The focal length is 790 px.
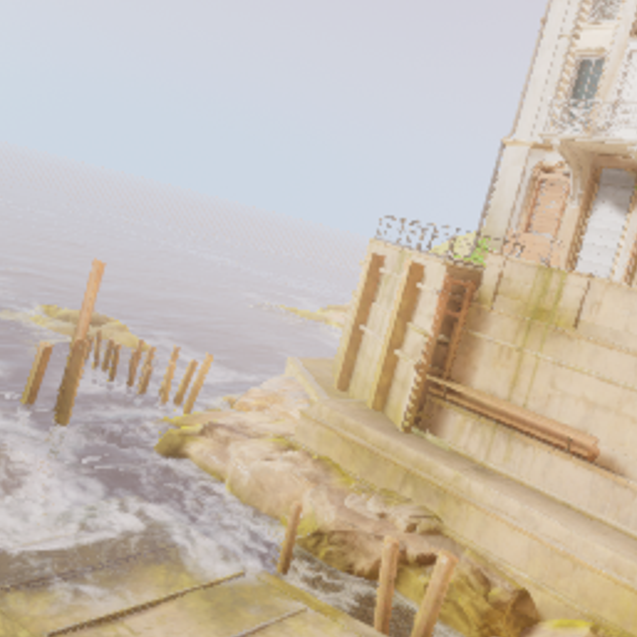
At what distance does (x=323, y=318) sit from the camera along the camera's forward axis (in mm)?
67818

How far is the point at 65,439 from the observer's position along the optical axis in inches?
1016

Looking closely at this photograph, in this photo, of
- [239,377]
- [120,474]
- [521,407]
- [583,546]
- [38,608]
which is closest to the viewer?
[38,608]

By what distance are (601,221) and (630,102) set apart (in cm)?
417

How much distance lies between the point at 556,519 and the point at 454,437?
416cm

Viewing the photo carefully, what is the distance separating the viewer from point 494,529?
20750mm

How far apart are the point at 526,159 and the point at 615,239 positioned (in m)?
4.35

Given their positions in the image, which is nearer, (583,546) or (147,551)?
(147,551)

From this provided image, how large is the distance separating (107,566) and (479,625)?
8.34 m

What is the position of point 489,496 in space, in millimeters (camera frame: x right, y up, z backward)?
(3955, -4227, -21029)

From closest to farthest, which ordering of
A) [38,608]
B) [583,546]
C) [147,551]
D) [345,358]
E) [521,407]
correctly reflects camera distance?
[38,608] < [147,551] < [583,546] < [521,407] < [345,358]

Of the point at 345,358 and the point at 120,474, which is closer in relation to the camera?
the point at 120,474

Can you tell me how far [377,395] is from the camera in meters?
25.8

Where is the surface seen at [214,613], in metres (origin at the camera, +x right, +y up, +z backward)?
(-2.22, -5.83, -16.55)

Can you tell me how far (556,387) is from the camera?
73.0 feet

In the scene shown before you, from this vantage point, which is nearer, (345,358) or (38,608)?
(38,608)

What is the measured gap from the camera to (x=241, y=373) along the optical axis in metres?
43.7

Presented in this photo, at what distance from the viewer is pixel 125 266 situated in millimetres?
74792

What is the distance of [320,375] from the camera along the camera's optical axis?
103 ft

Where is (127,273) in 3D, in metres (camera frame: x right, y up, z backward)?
(-17.54, 4.14, -70.05)

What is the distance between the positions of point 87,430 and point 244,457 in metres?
6.91

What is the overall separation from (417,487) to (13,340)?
21650mm

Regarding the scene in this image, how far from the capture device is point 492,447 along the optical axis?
23.0 metres
